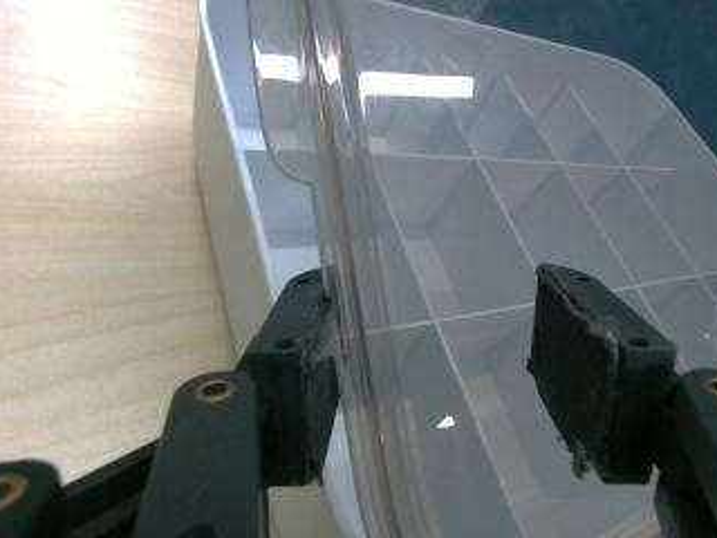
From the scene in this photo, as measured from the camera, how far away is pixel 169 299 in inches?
7.94

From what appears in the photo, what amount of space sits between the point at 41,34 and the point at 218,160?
0.136 meters

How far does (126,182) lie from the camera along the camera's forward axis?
0.222m

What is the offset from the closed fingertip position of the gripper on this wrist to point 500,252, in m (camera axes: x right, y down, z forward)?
(0.050, -0.016, 0.120)

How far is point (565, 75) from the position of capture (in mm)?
279

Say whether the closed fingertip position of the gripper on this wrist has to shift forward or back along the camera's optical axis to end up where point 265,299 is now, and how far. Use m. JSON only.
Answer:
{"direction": "forward", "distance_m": 0.026}

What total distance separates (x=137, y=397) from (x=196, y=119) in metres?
0.119

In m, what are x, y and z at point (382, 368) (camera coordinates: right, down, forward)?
(0.004, 0.018, 0.087)

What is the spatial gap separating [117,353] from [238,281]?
53 mm

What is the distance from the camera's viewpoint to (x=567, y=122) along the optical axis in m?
0.277

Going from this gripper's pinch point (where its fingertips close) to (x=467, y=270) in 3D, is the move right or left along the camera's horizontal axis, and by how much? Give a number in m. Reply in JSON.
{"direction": "right", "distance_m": 0.034}

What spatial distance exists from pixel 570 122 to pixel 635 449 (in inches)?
9.83

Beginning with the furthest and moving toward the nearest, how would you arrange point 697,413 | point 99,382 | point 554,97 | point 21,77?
point 554,97, point 21,77, point 99,382, point 697,413

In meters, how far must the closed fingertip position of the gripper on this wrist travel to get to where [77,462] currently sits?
0.132

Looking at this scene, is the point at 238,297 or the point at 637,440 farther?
the point at 238,297

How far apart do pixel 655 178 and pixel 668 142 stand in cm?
3.0

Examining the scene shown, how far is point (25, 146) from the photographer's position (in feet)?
0.698

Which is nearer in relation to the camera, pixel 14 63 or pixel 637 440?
pixel 637 440

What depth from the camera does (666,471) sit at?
6.6cm

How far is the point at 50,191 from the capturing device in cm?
20.7

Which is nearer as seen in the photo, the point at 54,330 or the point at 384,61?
the point at 54,330

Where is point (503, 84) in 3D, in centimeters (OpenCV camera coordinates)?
(8.1, -10.3, 26.5)

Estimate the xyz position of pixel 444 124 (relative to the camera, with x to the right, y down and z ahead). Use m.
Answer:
(0.045, -0.074, 0.247)

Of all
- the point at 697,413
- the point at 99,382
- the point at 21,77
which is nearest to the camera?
the point at 697,413

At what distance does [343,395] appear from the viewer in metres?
0.090

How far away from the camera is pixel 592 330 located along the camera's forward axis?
0.247 feet

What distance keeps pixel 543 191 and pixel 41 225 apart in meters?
0.231
